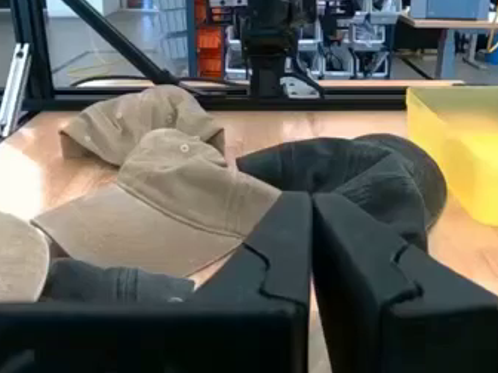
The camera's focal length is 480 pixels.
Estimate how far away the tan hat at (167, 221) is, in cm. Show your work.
Actual size ≈ 11.5 cm
Edges: (124, 164), (202, 267)
Apparent size = √((202 − 124)² + (267 − 164)²) = 129 px
Distance = focal length × actual size / apparent size = 480 × 11.5 / 129 = 42.8 cm
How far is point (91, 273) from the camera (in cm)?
29.8
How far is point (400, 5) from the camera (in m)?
2.512
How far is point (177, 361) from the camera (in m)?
0.037
